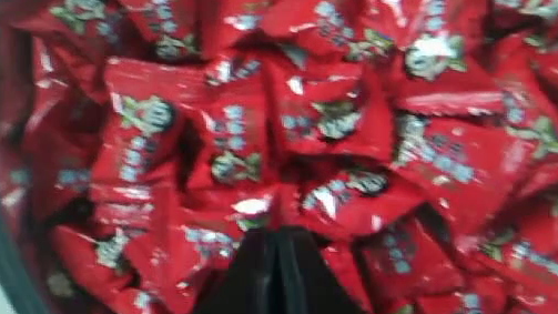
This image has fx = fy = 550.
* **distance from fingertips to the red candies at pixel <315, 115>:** 47 mm
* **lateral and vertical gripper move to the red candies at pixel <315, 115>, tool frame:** right 11 mm, up 20 mm
